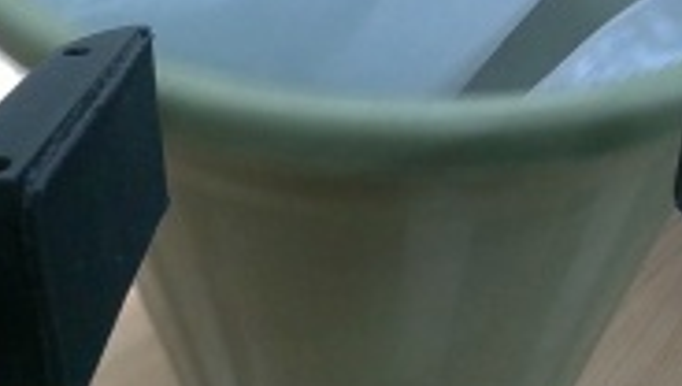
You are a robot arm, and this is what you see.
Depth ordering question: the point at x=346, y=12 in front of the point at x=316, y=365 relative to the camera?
yes

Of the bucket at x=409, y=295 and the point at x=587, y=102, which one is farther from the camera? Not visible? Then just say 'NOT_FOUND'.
bucket at x=409, y=295

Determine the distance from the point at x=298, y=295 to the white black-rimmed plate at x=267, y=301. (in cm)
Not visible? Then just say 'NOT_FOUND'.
NOT_FOUND

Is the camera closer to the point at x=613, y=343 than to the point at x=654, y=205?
no

